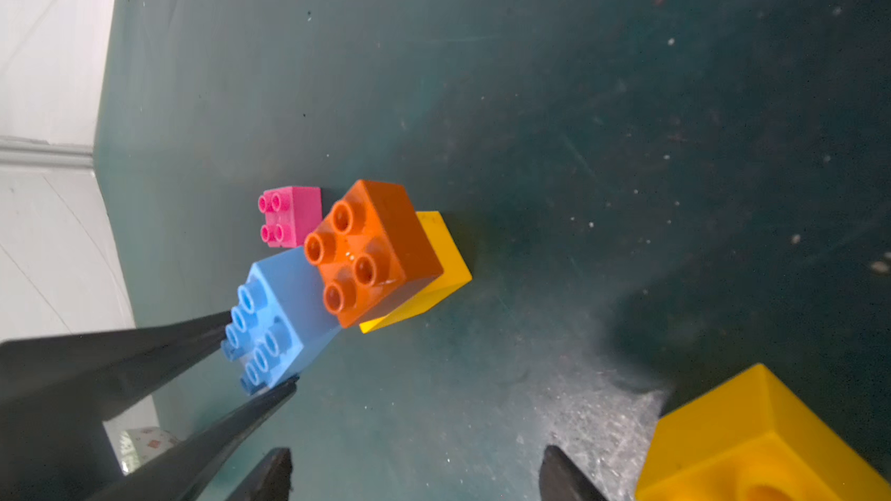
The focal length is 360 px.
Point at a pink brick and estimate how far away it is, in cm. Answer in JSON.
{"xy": [293, 206], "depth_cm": 19.8}
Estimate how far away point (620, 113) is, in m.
0.11
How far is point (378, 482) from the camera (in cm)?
20.2
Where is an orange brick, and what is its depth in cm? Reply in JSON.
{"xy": [370, 250], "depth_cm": 10.3}
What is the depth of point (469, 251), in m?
0.15
